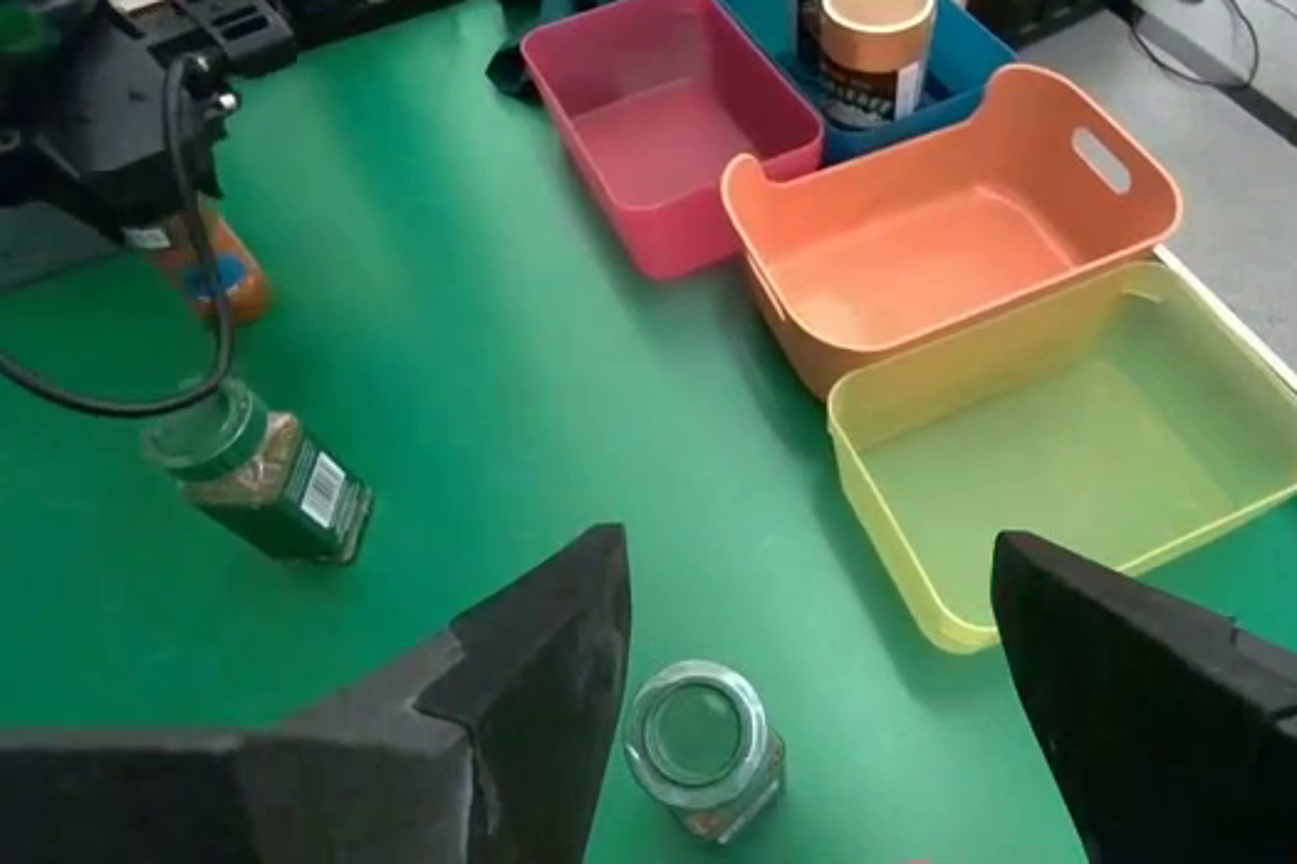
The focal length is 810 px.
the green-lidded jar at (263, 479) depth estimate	33 centimetres
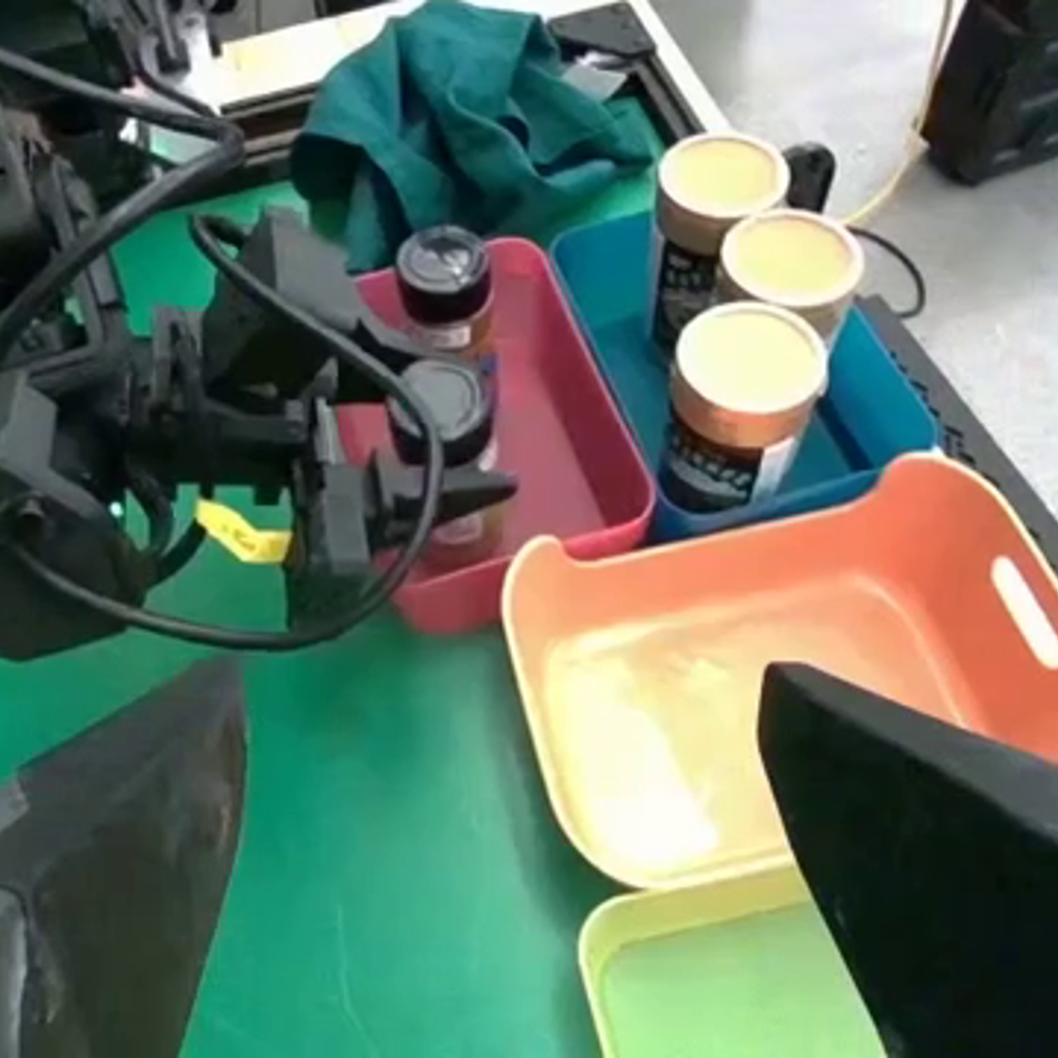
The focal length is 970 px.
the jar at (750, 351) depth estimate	39 centimetres
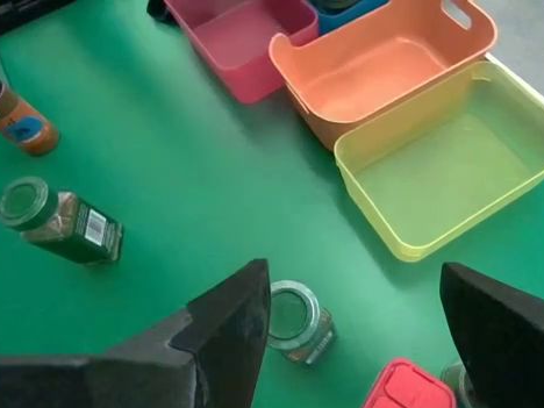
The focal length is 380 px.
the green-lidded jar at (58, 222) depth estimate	31 centimetres
